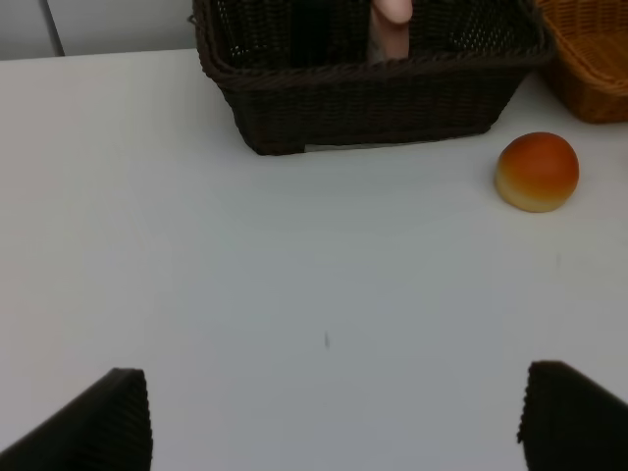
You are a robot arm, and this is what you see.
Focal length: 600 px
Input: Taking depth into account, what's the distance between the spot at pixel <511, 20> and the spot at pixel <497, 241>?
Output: 22.7 cm
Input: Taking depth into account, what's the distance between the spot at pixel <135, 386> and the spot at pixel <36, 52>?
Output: 66.6 cm
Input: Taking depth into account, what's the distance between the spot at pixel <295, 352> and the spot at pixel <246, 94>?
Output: 20.5 cm
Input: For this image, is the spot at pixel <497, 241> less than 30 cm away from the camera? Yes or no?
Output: no
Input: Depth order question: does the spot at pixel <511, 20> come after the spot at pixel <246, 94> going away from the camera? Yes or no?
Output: yes
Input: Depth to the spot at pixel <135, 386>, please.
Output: 10.7 cm
